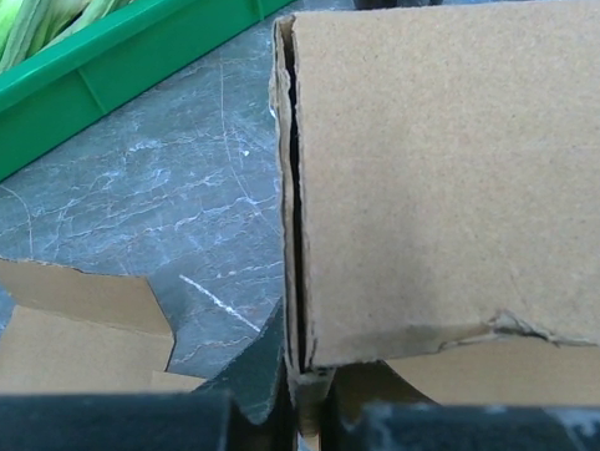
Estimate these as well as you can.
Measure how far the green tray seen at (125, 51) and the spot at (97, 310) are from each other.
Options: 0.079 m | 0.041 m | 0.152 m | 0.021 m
0.152 m
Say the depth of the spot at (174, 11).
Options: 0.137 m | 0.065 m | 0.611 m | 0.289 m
0.289 m
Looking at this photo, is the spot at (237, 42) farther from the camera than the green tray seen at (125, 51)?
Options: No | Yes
Yes
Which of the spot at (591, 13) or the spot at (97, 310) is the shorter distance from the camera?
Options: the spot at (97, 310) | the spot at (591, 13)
the spot at (591, 13)
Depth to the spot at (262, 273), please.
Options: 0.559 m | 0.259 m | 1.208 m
0.259 m
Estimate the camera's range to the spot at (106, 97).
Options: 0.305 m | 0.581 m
0.305 m
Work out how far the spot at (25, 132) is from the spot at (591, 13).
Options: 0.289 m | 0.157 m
0.289 m
